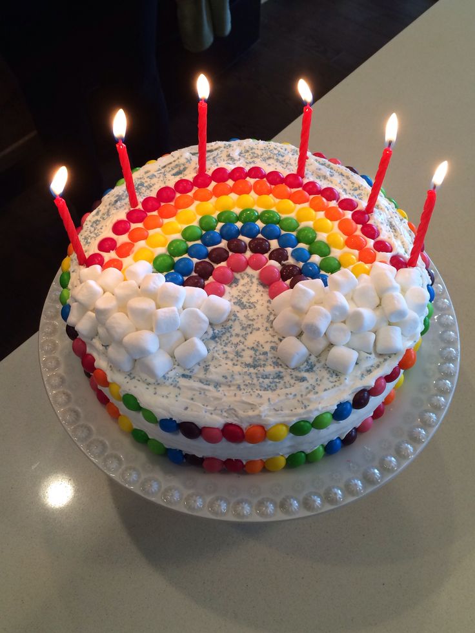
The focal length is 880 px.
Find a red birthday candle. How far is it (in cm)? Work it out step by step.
Location: (426, 213)
Endpoints: (411, 265), (444, 160)
Size in pixels = √((444 − 411)² + (265 − 160)²) = 110 px
Real size ≈ 6.7 cm
Depth = focal length × real size / size in pixels = 880 × 6.7 / 110 = 53.6 cm
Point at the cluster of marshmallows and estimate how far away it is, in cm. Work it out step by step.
Location: (144, 317)
Endpoints: (72, 299), (223, 321)
Size in pixels = √((223 − 72)² + (321 − 299)²) = 153 px
Real size ≈ 9.2 cm
Depth = focal length × real size / size in pixels = 880 × 9.2 / 153 = 52.9 cm
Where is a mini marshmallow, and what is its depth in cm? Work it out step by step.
Location: (155, 364)
Endpoints: (136, 370), (172, 359)
Size in pixels = √((172 − 136)² + (370 − 359)²) = 38 px
Real size ≈ 2.2 cm
Depth = focal length × real size / size in pixels = 880 × 2.2 / 38 = 50.9 cm
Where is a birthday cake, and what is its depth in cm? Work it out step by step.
Location: (246, 308)
Endpoints: (62, 310), (429, 302)
Size in pixels = √((429 − 62)² + (310 − 302)²) = 367 px
Real size ≈ 22.9 cm
Depth = focal length × real size / size in pixels = 880 × 22.9 / 367 = 54.9 cm
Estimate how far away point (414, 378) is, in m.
0.60
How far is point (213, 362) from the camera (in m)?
0.53
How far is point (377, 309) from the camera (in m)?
0.54
